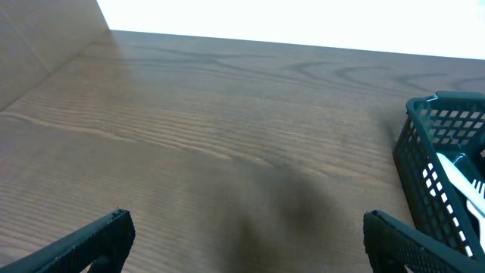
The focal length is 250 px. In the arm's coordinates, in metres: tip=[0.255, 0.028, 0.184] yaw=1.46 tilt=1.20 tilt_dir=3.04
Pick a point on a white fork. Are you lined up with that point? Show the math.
White fork: pixel (470, 205)
Going straight down, the gripper lands: below the image
Gap right in the image ~ 0.260 m
Gap up in the image ~ 0.094 m
Image right, in the arm's axes = (cos(yaw), sin(yaw)) = (cos(1.46), sin(1.46)) = (0.111, 0.994)
Image up, in the arm's axes = (-sin(yaw), cos(yaw)) = (-0.994, 0.111)
Move = gap right * image right + gap up * image up = 0.260 * (0.111, 0.994) + 0.094 * (-0.994, 0.111) = (-0.065, 0.269) m
New position = tip + move = (0.255, 0.028) + (-0.065, 0.269) = (0.190, 0.297) m
Length of the move = sqrt((-0.065)**2 + 0.269**2) = 0.277 m
Lined up (within 0.02 m)? 0.277 >= 0.02, so no
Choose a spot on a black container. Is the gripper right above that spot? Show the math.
Black container: pixel (443, 129)
Going straight down, the gripper lands: below the image
Gap right in the image ~ 0.260 m
Gap up in the image ~ 0.187 m
Image right, in the arm's axes = (cos(yaw), sin(yaw)) = (cos(1.46), sin(1.46)) = (0.111, 0.994)
Image up, in the arm's axes = (-sin(yaw), cos(yaw)) = (-0.994, 0.111)
Move = gap right * image right + gap up * image up = 0.260 * (0.111, 0.994) + 0.187 * (-0.994, 0.111) = (-0.157, 0.279) m
New position = tip + move = (0.255, 0.028) + (-0.157, 0.279) = (0.098, 0.307) m
Length of the move = sqrt((-0.157)**2 + 0.279**2) = 0.320 m
Lined up (within 0.02 m)? 0.320 >= 0.02, so no
